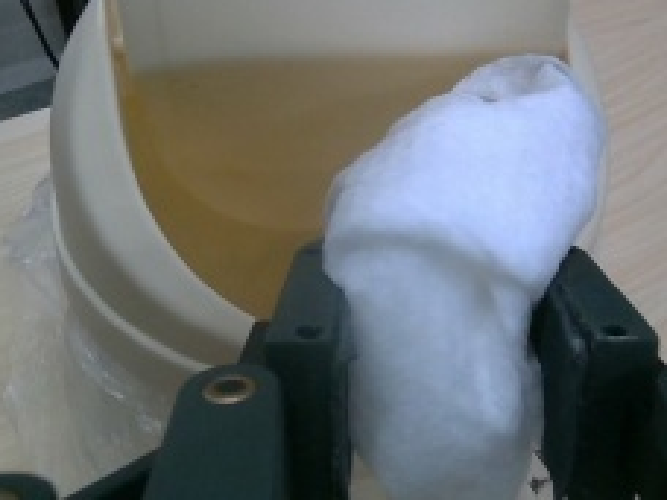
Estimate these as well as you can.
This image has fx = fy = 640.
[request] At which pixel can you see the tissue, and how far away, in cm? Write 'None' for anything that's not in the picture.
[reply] <457, 276>, 8.4 centimeters
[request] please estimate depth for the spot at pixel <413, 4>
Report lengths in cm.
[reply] 11.7
